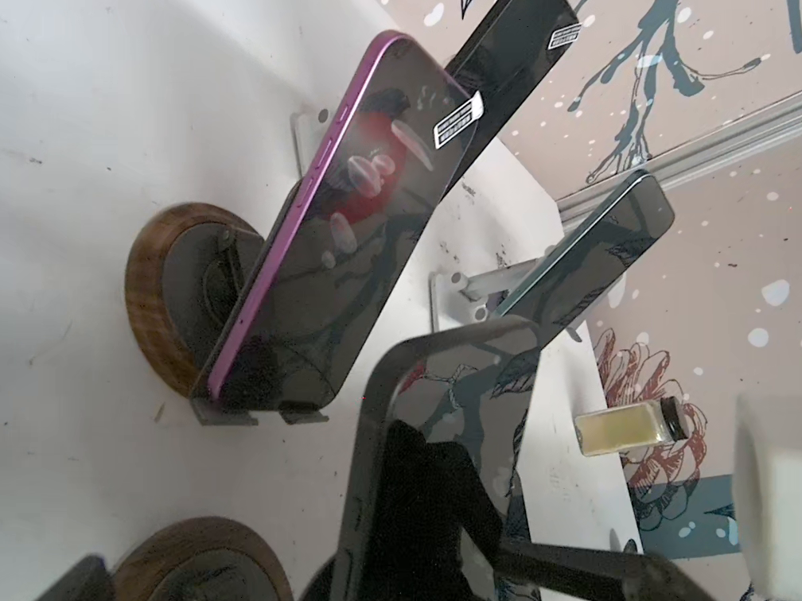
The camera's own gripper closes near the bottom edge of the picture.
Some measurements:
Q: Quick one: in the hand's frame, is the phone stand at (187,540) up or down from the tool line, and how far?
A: down by 8.9 centimeters
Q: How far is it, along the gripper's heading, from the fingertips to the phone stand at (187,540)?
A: about 7.6 centimeters
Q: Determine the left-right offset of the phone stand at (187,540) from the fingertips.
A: left by 6.9 centimeters
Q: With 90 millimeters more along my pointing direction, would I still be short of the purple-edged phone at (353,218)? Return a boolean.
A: true
